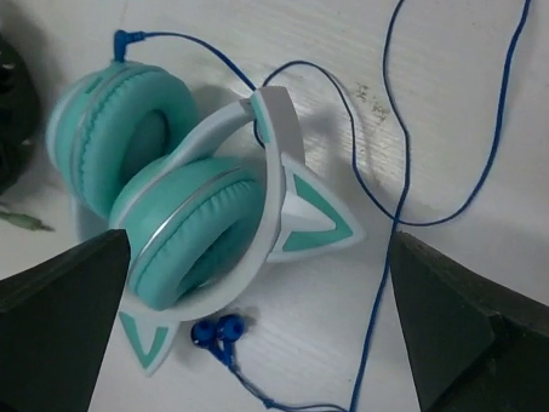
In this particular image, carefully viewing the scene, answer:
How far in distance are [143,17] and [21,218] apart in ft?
0.57

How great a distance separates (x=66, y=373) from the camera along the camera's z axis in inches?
4.29

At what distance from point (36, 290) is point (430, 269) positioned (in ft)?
0.28

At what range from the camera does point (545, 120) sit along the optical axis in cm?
22.6

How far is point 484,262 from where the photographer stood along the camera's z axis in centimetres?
24.2

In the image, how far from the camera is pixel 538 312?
8.6 centimetres

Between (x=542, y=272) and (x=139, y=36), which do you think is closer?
(x=542, y=272)

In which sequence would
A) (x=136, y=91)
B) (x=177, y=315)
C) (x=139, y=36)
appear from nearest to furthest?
(x=136, y=91) < (x=177, y=315) < (x=139, y=36)

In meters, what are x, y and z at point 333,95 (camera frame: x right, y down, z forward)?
(0.033, -0.062, 0.262)

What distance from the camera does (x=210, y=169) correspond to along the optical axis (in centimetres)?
23.2

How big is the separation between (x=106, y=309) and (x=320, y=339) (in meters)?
0.17

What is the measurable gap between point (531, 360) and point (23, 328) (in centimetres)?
8.7

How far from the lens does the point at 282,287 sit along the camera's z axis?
11.12 inches

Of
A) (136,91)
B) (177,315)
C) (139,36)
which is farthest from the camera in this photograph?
(139,36)

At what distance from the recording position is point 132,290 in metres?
0.24

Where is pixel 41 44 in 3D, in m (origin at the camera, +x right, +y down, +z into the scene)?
(-0.167, -0.116, 0.333)

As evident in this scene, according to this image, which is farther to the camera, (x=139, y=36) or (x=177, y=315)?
(x=139, y=36)

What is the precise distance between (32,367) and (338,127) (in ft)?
0.66

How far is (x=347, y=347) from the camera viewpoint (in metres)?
0.27

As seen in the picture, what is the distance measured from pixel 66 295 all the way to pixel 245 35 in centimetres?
21.0

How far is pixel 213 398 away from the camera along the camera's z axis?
1.003 feet

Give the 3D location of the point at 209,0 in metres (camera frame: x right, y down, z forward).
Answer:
(-0.040, -0.126, 0.284)
